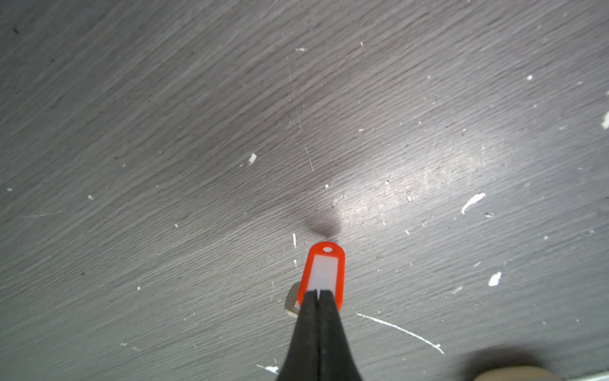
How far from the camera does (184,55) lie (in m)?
0.115

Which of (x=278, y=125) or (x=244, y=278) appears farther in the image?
(x=244, y=278)

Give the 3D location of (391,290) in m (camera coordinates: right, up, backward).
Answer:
(0.063, -0.067, -0.159)

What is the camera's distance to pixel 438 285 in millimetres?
154

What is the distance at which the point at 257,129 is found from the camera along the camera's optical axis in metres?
0.126

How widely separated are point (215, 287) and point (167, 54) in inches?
5.77

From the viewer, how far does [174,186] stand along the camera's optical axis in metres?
0.145

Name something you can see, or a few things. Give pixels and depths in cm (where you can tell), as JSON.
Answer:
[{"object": "table", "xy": [163, 126], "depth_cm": 13.1}, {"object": "red tag", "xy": [323, 268]}]

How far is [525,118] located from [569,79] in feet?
0.078

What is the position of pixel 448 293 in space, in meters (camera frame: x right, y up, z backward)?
(0.102, -0.068, -0.155)

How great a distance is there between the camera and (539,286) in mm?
146

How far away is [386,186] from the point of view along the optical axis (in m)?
0.130

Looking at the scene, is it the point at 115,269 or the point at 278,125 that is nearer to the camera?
the point at 278,125

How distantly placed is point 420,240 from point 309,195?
0.253ft

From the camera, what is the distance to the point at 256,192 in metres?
0.141

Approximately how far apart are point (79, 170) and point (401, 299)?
0.757 feet

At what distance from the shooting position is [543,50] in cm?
9.7
